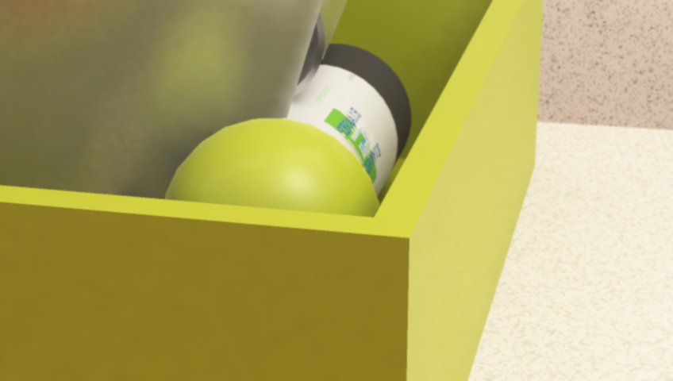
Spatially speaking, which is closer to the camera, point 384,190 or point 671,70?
point 384,190

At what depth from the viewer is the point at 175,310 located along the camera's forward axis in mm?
469

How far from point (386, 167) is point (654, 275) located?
13.5 cm

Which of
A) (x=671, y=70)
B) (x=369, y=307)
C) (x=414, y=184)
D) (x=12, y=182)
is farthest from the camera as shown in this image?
(x=671, y=70)

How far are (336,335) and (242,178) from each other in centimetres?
7.8

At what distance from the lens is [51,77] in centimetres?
52.3

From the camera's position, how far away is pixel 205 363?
0.473 meters

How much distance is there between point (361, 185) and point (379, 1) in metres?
0.311

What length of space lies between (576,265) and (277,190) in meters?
0.253

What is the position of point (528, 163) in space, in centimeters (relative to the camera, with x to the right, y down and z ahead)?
(10.1, -1.4, 81.1)

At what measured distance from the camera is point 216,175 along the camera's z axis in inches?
20.35

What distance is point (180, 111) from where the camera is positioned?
0.541m

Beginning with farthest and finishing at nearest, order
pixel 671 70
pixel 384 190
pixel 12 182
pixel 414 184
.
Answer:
pixel 671 70
pixel 384 190
pixel 12 182
pixel 414 184

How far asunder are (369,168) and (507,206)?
0.069 metres

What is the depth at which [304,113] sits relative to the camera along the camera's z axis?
68.5cm

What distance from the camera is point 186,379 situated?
47.6cm

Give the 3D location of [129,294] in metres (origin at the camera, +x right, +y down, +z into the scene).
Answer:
(-0.063, 0.032, 0.470)

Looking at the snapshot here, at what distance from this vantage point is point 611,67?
3.669ft

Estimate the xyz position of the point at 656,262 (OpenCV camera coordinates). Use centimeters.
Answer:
(15.1, 3.4, 72.7)

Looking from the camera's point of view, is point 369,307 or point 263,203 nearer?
point 369,307

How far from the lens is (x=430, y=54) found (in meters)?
0.827

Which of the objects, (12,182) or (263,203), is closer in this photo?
(263,203)
